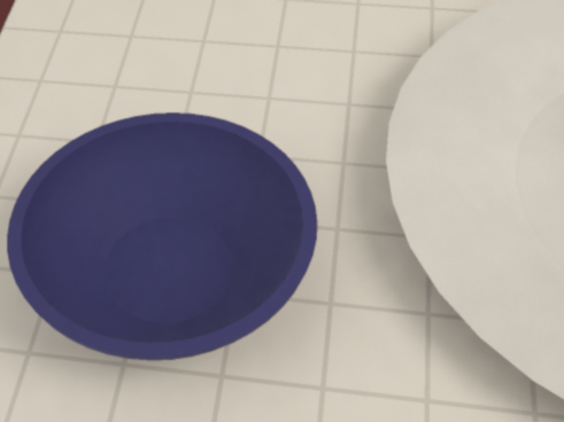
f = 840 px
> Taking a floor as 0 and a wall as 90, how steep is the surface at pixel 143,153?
Roughly 53°.
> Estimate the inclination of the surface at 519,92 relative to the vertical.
Roughly 70°.
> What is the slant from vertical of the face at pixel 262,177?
Roughly 34°.
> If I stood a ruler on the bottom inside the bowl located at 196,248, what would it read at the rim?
Roughly 2.6 centimeters.
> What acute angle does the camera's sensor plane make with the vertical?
Roughly 50°.
